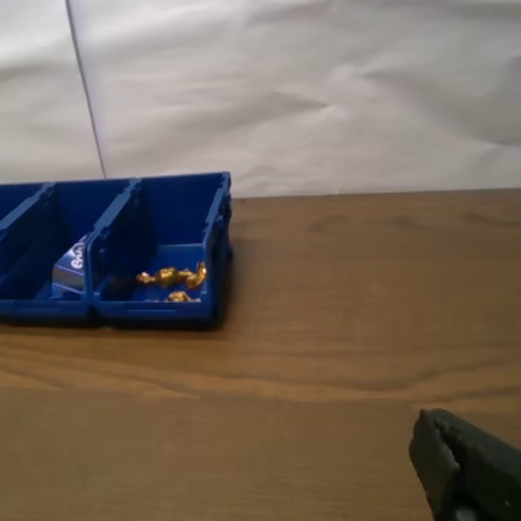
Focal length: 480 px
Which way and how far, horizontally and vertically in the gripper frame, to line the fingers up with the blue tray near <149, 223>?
5.7cm left, then 12.3cm down

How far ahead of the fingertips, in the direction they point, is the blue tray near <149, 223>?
38.1cm

